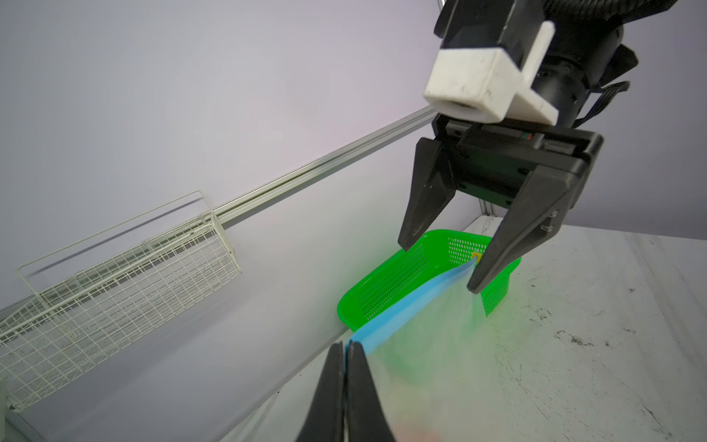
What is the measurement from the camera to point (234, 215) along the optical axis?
490mm

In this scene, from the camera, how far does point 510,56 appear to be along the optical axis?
0.335ft

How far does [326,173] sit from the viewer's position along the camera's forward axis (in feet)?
1.98

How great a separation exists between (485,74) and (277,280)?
552mm

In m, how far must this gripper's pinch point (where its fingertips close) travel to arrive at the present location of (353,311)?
0.52

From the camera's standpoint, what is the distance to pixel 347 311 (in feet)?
1.89

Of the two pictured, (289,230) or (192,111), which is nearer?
(192,111)

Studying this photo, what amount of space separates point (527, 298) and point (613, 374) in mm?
172

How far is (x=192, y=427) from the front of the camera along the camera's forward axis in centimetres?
51.2

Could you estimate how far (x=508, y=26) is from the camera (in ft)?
0.32

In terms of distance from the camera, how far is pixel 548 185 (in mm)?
140

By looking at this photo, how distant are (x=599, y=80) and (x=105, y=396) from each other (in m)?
0.78

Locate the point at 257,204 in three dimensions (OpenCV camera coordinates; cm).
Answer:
(-18.4, -2.6, 50.9)

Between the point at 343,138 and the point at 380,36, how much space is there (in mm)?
273

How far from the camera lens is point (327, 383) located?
7.3cm

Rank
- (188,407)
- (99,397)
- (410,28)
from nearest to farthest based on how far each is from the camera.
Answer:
(99,397) → (188,407) → (410,28)

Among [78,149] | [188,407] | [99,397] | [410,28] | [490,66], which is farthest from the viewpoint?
[410,28]

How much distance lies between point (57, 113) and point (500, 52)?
1.887 ft

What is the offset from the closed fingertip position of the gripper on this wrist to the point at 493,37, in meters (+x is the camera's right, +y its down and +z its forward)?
(0.059, -0.118, 0.005)

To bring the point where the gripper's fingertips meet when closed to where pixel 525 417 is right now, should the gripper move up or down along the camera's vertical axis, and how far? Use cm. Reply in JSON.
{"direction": "down", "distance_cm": 21.9}

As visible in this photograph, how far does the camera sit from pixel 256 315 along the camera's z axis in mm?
557

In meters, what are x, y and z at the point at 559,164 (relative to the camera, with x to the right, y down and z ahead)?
(0.119, -0.028, 0.140)

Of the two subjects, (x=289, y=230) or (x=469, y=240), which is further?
(x=469, y=240)

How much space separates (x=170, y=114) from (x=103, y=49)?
116 millimetres

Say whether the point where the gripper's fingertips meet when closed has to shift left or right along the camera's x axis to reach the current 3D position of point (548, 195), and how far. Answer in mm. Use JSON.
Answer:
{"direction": "right", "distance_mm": 113}

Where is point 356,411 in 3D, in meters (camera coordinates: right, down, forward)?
(0.002, 0.047, 0.064)

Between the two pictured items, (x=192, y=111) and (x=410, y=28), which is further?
(x=410, y=28)
